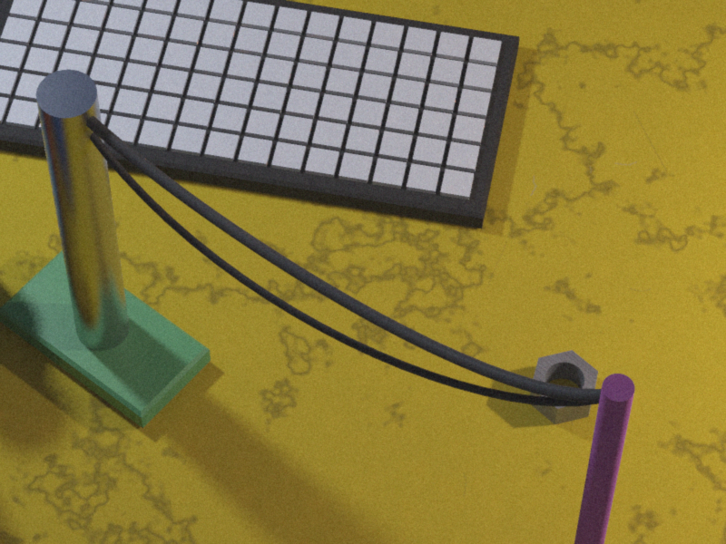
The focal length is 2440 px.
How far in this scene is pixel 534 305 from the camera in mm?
1325

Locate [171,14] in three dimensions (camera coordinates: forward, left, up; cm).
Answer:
(141.4, 11.1, 14.9)

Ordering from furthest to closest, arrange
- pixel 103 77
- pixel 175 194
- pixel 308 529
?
pixel 103 77, pixel 308 529, pixel 175 194

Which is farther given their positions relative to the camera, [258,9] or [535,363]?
[258,9]

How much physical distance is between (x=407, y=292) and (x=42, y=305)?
0.20 m

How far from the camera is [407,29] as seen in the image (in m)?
1.41

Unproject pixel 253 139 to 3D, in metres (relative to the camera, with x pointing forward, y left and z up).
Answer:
(1.363, 0.061, 0.074)

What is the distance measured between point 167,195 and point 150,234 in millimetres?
28

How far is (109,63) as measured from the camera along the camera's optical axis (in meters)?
1.39

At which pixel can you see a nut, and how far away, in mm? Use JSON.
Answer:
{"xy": [568, 371], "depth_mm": 1292}

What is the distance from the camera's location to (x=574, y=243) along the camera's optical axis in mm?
1347

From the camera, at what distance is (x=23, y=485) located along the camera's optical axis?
4.139 feet

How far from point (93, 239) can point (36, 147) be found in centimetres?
18.0

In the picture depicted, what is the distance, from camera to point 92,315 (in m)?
1.26

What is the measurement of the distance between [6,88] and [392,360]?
392mm

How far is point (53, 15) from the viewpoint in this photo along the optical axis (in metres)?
1.41

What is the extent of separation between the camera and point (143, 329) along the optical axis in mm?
1296

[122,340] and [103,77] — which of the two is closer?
[122,340]
